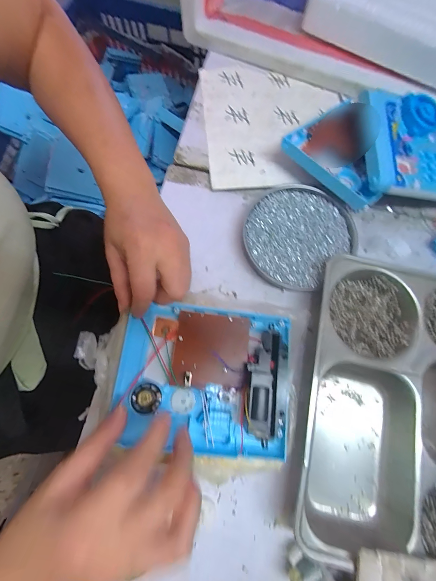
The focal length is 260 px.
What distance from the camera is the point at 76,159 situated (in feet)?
2.01

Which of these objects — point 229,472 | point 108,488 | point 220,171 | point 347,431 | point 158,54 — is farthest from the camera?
point 158,54

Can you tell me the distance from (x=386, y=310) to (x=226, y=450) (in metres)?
0.22

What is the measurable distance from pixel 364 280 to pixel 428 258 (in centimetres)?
11.3

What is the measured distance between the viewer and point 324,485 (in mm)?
257

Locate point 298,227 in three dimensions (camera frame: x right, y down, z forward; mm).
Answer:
(102, -80, 324)

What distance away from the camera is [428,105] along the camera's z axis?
30.0cm

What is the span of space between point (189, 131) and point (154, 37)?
0.86 meters

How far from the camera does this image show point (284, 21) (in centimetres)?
41.7

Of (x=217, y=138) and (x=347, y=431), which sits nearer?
(x=347, y=431)

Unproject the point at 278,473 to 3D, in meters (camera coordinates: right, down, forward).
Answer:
(0.063, 0.191, 0.266)

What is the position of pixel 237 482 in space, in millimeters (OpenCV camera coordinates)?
(20, 195, 260)

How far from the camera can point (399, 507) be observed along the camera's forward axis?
25.0cm

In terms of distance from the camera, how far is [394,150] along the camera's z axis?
291 millimetres

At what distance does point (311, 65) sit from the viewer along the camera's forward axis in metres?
0.39

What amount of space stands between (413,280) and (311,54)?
36.6cm

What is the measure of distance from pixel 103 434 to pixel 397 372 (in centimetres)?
27.8

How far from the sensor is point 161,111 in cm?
66.2

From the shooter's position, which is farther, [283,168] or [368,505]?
[283,168]

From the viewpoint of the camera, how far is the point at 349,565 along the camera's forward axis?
0.695 ft

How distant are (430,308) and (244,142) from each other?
0.31 m

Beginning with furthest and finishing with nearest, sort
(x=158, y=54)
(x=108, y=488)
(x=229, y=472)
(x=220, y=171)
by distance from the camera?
(x=158, y=54), (x=220, y=171), (x=229, y=472), (x=108, y=488)

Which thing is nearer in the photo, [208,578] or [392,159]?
[208,578]
